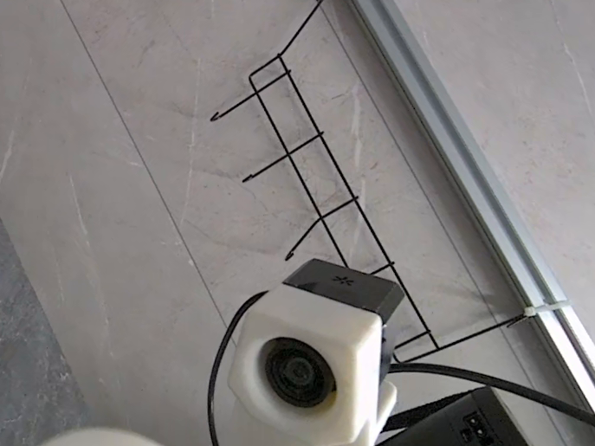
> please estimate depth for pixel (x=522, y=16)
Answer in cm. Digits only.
69.2
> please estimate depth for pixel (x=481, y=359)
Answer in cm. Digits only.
69.3
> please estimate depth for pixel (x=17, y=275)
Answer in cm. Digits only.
61.8
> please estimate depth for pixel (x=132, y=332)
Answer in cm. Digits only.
69.9
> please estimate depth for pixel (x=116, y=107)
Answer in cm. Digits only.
69.6
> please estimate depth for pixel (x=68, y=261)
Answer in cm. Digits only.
69.9
